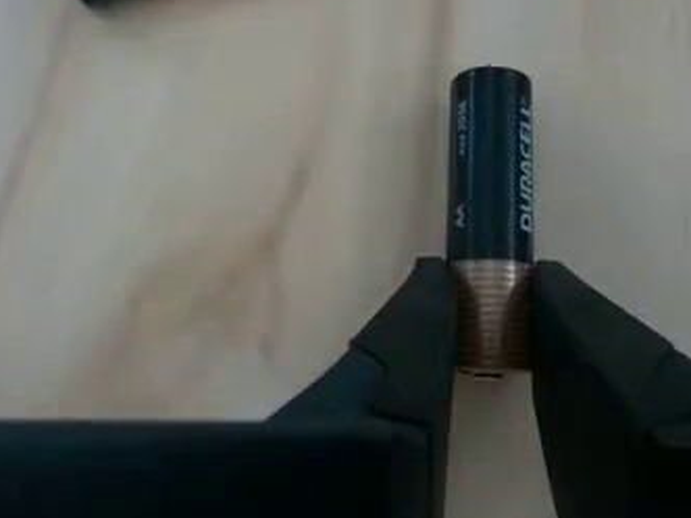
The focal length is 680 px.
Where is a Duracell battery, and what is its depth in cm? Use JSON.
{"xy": [492, 142], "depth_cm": 10.3}
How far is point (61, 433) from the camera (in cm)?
3.6
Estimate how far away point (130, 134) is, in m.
0.114
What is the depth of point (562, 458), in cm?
8.2
